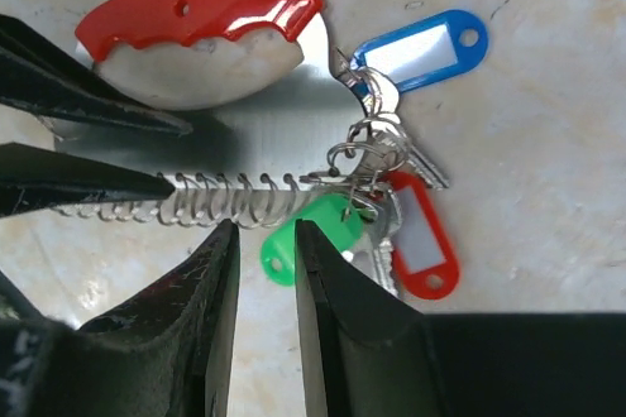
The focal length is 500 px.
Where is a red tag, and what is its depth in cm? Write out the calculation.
Location: (424, 258)
Endpoints: (394, 245), (440, 225)
Apparent size = √((440 - 394)² + (245 - 225)²) = 50 px
Physical size ≈ 1.8 cm
Distance from the camera = focal length × physical size / apparent size = 500 × 1.8 / 50 = 18.0 cm
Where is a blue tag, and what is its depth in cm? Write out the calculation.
Location: (440, 47)
Endpoints: (377, 70), (486, 30)
Apparent size = √((486 - 377)² + (70 - 30)²) = 116 px
Physical size ≈ 3.9 cm
Distance from the camera = focal length × physical size / apparent size = 500 × 3.9 / 116 = 16.8 cm
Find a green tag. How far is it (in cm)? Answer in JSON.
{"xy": [342, 228], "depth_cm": 18.2}
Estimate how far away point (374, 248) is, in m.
0.186
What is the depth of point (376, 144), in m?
0.182
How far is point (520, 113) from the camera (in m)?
0.165
